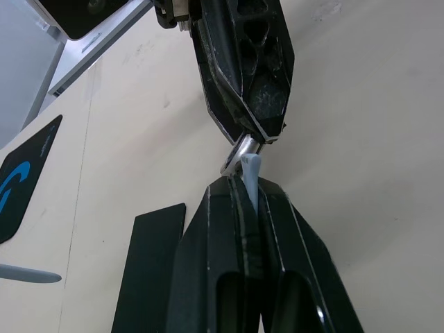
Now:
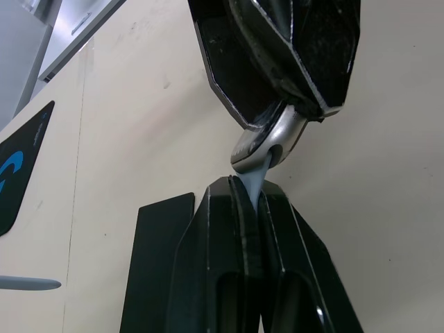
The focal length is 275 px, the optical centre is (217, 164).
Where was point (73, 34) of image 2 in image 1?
[83, 52]
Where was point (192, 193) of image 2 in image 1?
[183, 204]
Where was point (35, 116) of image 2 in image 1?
[43, 129]
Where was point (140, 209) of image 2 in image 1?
[136, 217]
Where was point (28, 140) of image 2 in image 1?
[35, 151]
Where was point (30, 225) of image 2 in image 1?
[33, 232]
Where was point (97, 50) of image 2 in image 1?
[105, 69]
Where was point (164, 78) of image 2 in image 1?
[164, 98]
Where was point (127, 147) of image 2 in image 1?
[127, 160]
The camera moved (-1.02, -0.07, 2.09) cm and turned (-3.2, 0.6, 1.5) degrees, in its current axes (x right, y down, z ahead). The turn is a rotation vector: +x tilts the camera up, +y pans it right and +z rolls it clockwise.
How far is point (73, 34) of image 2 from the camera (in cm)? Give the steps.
Match in image 1: (83, 52)
Lens distortion: small
With the camera's turn undone = (83, 52) rotated by (3.2, -0.6, -1.5) degrees = (73, 37)
Parallax in y = 37 - 34 = 3 px, too small to triangulate
Depth ≈ 72.3 cm
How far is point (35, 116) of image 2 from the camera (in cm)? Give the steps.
Match in image 1: (43, 129)
Lens distortion: small
With the camera's turn undone = (43, 129) rotated by (3.2, -0.6, -1.5) degrees = (36, 118)
Parallax in y = 118 - 116 = 2 px, too small to triangulate
Depth ≈ 51.9 cm
